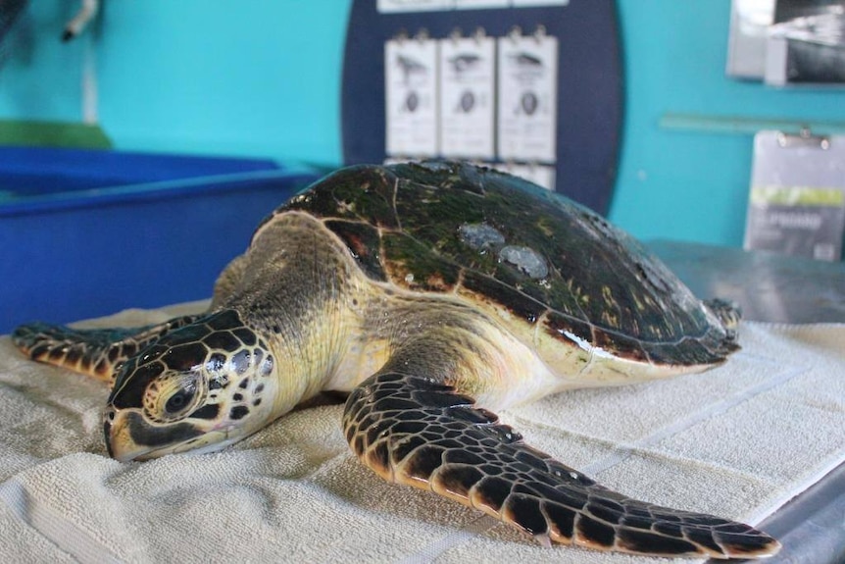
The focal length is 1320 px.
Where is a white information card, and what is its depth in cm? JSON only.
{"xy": [527, 97], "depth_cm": 210.9}
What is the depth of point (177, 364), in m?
1.06
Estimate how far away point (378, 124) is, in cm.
236.5
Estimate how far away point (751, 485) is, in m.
1.01
